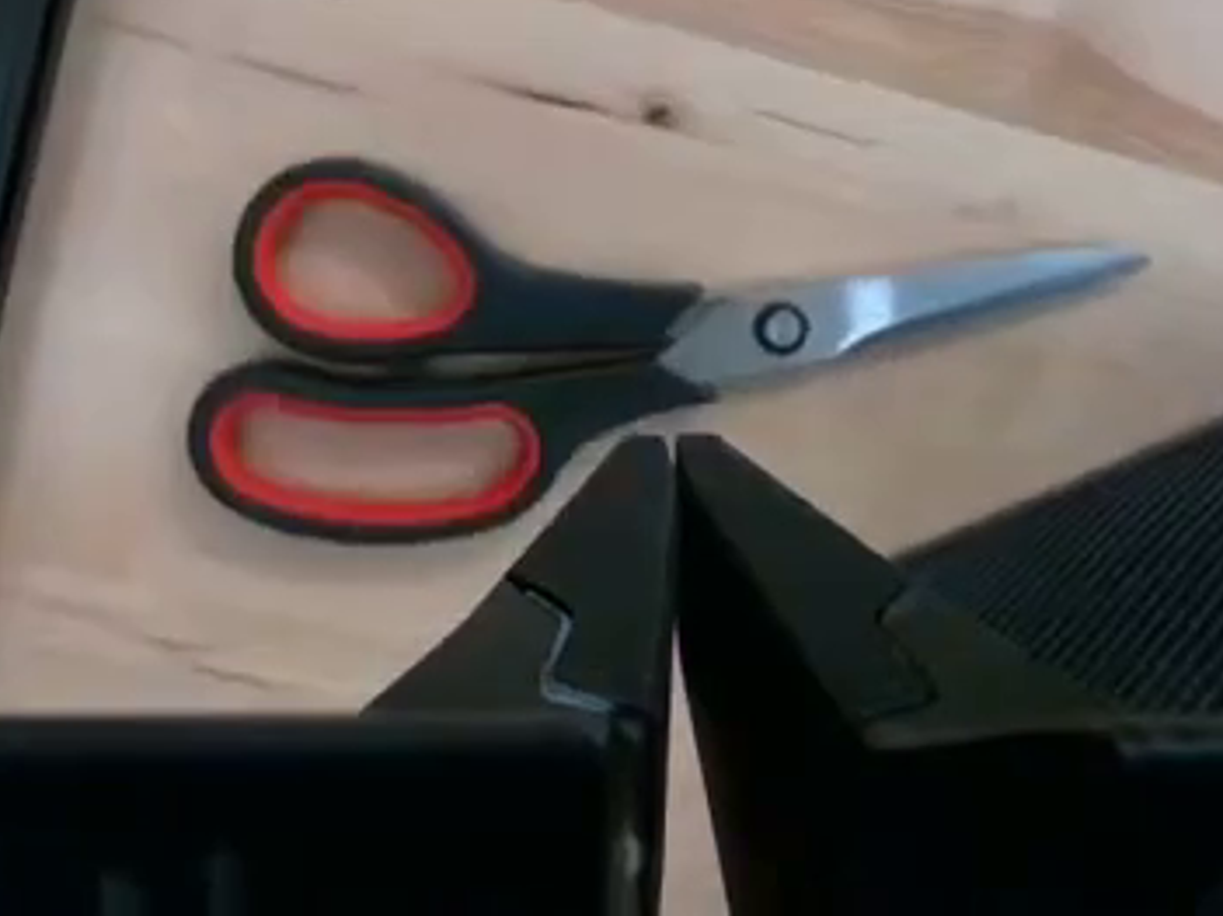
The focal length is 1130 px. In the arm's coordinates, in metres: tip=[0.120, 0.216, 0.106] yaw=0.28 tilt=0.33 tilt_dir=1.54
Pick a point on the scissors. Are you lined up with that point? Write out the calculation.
Scissors: pixel (646, 346)
Going straight down, the gripper lands at: (583, 379)
Gap right in the image: about 0.012 m
Gap up in the image: about 0.007 m
Image right, in the arm's axes = (cos(yaw), sin(yaw)) = (cos(0.28), sin(0.28)) = (0.961, 0.276)
Image up, in the arm's axes = (-sin(yaw), cos(yaw)) = (-0.276, 0.961)
Move = gap right * image right + gap up * image up = 0.012 * (0.961, 0.276) + 0.007 * (-0.276, 0.961) = (0.010, 0.010) m
Goal = tip + move = (0.120, 0.216) + (0.010, 0.010) = (0.130, 0.226) m
Length of the move = sqrt(0.010^2 + 0.010^2) = 0.014 m
Lined up (within 0.02 m)? 0.014 < 0.02, so yes
